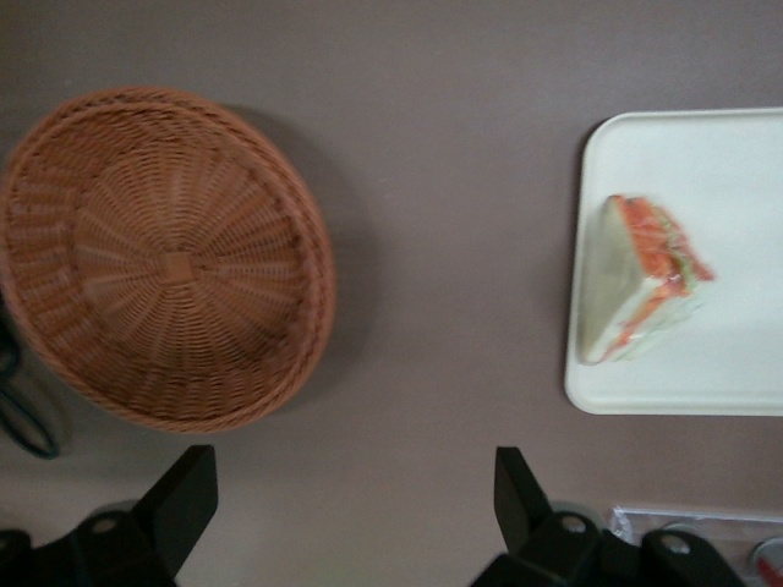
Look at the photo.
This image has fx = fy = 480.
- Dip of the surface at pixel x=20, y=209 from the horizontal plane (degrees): 53
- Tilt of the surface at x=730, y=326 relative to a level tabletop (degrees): 0
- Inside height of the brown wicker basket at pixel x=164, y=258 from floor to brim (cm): 4.6
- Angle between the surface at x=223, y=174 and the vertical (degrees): 87
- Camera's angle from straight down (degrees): 17
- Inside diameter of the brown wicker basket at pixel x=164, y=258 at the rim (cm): 27.5
